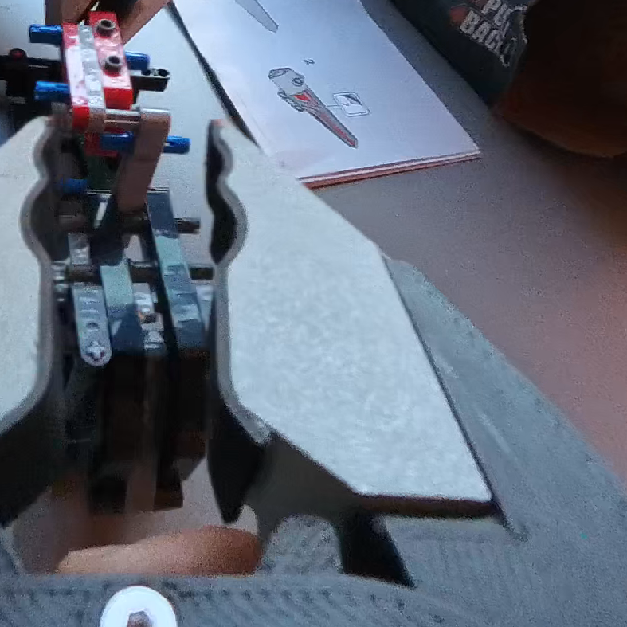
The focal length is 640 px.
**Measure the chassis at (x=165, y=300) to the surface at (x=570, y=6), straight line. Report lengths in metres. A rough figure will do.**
0.30 m

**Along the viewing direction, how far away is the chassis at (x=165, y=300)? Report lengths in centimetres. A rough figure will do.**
16 cm

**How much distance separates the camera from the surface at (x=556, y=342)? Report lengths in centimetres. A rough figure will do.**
31 cm

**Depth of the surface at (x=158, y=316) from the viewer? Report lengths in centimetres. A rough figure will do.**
16 cm

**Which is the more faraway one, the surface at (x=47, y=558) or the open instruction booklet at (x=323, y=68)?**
The open instruction booklet at (x=323, y=68)

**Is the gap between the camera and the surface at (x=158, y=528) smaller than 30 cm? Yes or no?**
Yes

